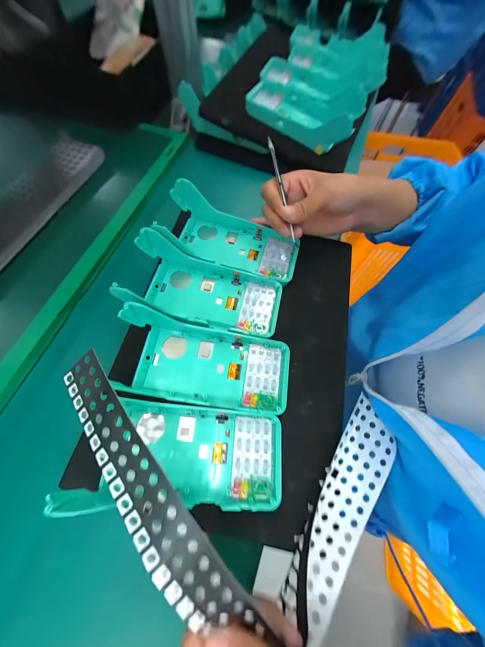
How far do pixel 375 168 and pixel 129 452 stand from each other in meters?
1.568

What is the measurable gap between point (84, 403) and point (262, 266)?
22.9 cm

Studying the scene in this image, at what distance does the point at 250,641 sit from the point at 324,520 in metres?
0.092

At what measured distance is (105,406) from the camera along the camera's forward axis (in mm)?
166

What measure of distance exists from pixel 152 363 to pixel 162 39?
1.733 feet

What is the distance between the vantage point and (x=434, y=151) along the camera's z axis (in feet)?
3.918

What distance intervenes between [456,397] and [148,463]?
0.234 m

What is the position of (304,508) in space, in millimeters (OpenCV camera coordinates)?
(53, 158, 194)

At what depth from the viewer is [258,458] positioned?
0.209m

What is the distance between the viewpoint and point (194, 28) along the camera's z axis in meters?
0.397

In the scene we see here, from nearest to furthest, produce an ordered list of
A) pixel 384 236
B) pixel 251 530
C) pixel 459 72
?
pixel 251 530 → pixel 384 236 → pixel 459 72

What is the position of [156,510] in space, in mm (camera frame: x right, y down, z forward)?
(-55, 121, 146)

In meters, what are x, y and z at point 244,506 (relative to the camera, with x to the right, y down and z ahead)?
(0.001, 0.150, 0.186)

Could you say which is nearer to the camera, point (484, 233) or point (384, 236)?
point (484, 233)

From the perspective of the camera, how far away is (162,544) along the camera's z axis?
0.464ft

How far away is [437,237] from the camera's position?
23.2 centimetres

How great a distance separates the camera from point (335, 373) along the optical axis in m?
0.250

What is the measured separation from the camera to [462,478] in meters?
0.131

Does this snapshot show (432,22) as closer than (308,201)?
No

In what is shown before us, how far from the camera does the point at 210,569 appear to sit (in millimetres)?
139

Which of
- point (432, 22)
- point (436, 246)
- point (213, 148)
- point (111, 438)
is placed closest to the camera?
point (111, 438)

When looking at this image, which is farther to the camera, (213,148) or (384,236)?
(213,148)

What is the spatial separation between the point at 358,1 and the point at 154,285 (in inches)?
27.90
